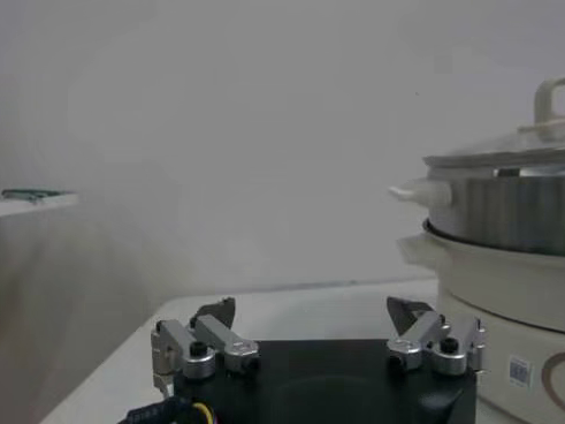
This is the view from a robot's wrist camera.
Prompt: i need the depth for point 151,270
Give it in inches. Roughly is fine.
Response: 28 inches

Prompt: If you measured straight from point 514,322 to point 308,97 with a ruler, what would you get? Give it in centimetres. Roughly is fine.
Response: 48 centimetres

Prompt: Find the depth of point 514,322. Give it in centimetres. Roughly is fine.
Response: 29 centimetres

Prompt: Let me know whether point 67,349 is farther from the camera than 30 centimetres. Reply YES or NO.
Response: YES

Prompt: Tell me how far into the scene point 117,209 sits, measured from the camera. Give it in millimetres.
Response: 713 millimetres

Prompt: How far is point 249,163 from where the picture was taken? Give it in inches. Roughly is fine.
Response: 27 inches

